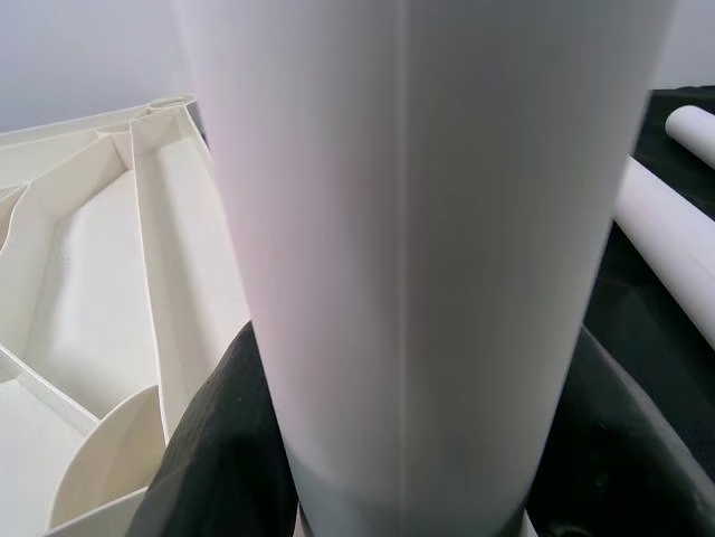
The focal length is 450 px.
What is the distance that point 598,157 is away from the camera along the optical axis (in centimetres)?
4.3

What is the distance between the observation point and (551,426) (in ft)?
0.199

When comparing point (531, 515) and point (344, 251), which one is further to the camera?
point (531, 515)

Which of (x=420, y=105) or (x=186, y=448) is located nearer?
(x=420, y=105)

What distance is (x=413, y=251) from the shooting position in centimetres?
4.3

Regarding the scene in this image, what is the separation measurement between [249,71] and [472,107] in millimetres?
19

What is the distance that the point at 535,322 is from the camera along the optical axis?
52 mm

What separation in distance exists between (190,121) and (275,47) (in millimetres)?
419

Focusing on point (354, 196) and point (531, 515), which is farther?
point (531, 515)

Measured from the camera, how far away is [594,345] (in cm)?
6.8

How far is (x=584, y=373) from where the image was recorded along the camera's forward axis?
0.205 ft

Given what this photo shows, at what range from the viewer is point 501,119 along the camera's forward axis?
0.126 feet

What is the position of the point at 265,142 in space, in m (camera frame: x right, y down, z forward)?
(-0.008, -0.011, 0.041)

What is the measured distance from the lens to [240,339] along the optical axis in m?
0.074

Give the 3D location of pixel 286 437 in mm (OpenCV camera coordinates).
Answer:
(-9, 23, 60)

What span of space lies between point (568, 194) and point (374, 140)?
2.0 centimetres

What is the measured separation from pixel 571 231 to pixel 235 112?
3.5 centimetres

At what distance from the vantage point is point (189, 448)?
58 millimetres

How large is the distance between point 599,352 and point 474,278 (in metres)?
0.034

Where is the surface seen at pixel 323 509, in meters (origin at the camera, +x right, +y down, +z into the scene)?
(-0.004, 0.034, 0.062)
